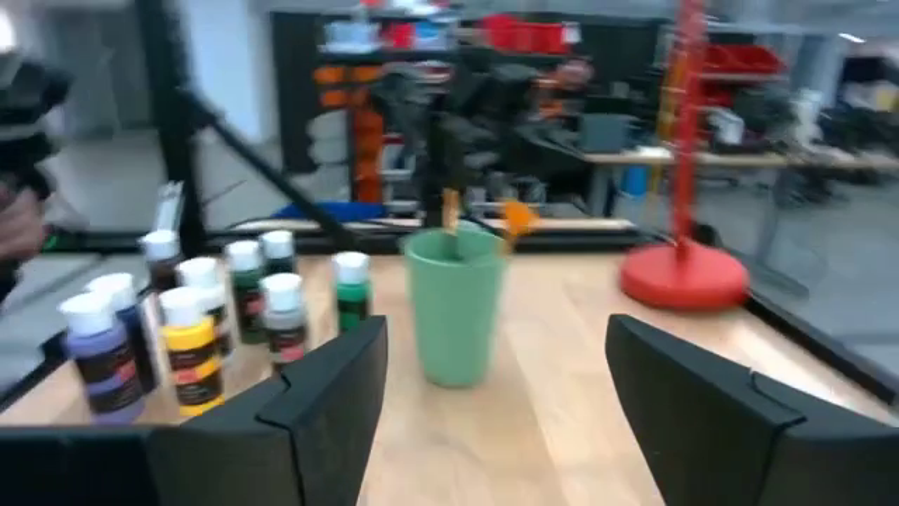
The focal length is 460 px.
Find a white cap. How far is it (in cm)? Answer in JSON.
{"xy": [86, 309], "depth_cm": 31.6}
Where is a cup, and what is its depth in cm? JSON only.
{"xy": [454, 287], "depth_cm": 34.7}
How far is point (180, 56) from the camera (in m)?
0.58
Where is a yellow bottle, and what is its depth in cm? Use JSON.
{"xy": [188, 332], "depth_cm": 33.3}
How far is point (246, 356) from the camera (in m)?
0.44
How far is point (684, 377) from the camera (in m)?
0.08
